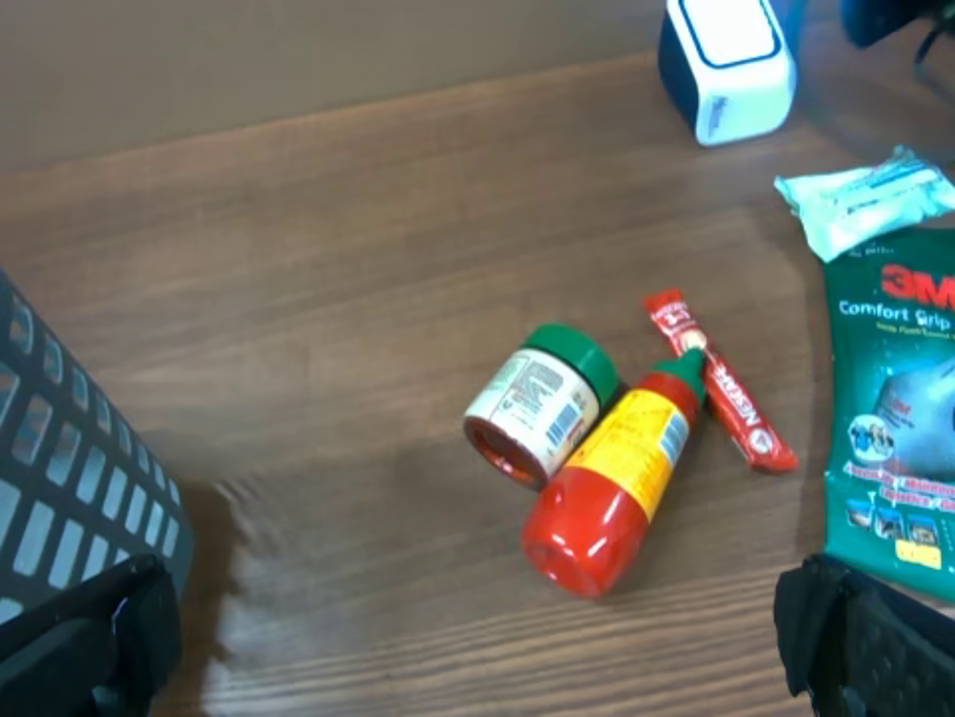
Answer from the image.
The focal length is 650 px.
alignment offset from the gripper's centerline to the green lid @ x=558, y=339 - Right: 4 cm, down: 9 cm.
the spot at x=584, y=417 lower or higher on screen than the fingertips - Higher.
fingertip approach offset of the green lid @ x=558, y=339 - 29 cm.
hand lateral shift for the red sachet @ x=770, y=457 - Right: 18 cm.
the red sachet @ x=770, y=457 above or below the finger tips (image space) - Above.
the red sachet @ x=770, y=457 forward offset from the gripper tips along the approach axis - 26 cm.
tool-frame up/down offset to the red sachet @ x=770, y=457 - Down: 16 cm.
